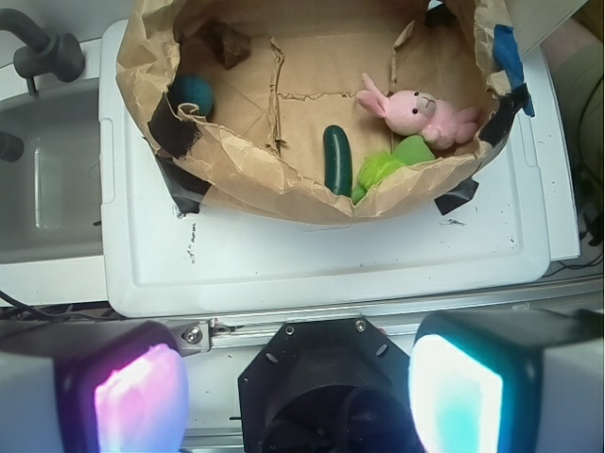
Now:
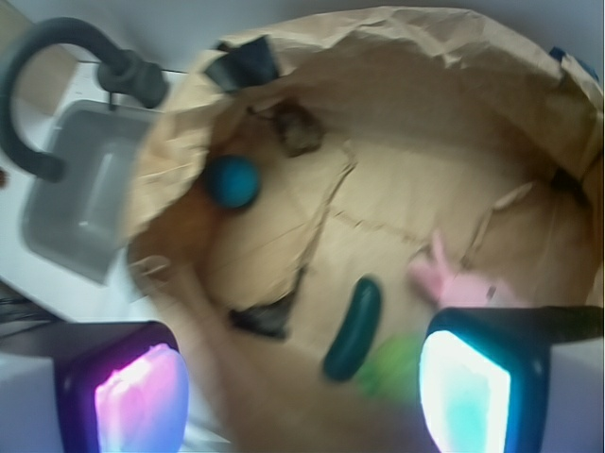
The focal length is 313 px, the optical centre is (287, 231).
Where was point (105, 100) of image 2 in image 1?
[25, 89]
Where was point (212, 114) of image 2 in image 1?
[172, 14]
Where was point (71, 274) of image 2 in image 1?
[52, 260]
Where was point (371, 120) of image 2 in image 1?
[284, 19]
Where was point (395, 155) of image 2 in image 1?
[311, 40]
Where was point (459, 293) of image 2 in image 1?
[397, 103]
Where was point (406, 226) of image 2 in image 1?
[340, 87]
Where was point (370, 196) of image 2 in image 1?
[305, 76]
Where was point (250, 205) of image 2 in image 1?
[210, 117]
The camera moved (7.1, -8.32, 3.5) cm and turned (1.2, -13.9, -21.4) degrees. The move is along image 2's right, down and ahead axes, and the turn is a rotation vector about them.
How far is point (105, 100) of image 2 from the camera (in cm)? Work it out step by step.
Same point in image 1: (25, 89)
Lens distortion: too large to triangulate
Depth ≈ 34.4 cm
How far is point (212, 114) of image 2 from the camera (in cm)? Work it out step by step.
Same point in image 1: (172, 14)
Lens distortion: too large to triangulate
Depth ≈ 16.6 cm
